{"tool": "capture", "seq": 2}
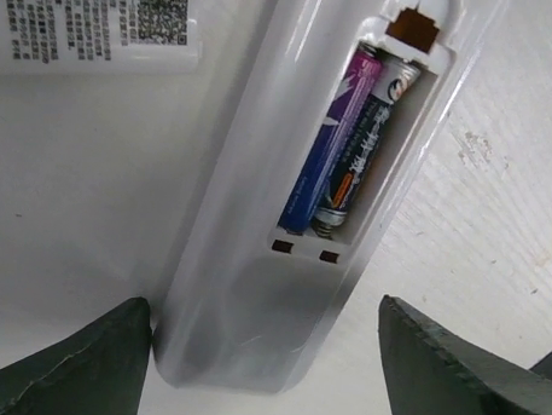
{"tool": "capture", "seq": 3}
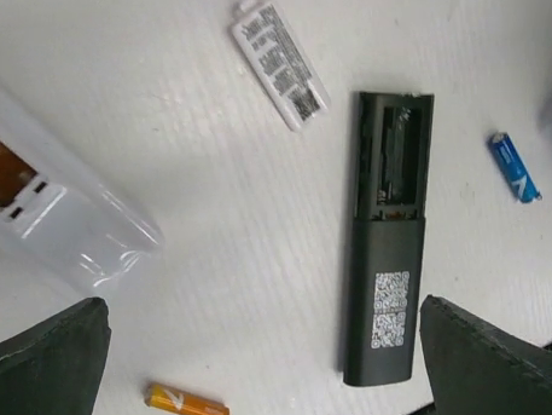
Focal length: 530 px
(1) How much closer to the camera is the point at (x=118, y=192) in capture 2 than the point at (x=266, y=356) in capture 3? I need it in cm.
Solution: 13.6 centimetres
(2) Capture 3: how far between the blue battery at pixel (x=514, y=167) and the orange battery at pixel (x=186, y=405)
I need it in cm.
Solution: around 21.0 centimetres
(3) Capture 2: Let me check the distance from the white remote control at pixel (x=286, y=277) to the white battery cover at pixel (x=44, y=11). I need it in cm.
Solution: around 7.9 centimetres
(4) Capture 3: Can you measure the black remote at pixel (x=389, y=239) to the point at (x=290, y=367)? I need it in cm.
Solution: around 8.4 centimetres
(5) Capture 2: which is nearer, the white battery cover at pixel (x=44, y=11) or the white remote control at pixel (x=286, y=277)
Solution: the white battery cover
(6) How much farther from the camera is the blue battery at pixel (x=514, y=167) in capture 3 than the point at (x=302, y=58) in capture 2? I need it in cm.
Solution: 16.9 centimetres
